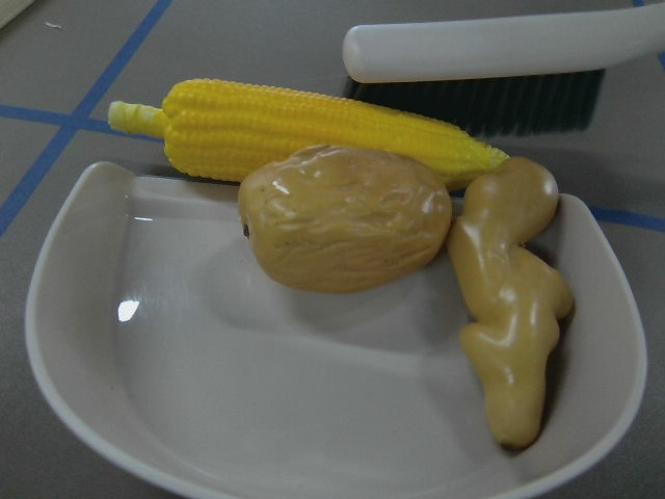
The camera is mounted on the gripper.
So how long's the brown potato? (in centimeters)
9

Camera-to-brown potato range? (in centimeters)
19

How about the brown potato, does it exceed 10 cm across? Answer yes or no.
No

Okay, the knobbly ginger root @ [515, 296] versus the yellow corn cob: which one's closer to the camera?
knobbly ginger root

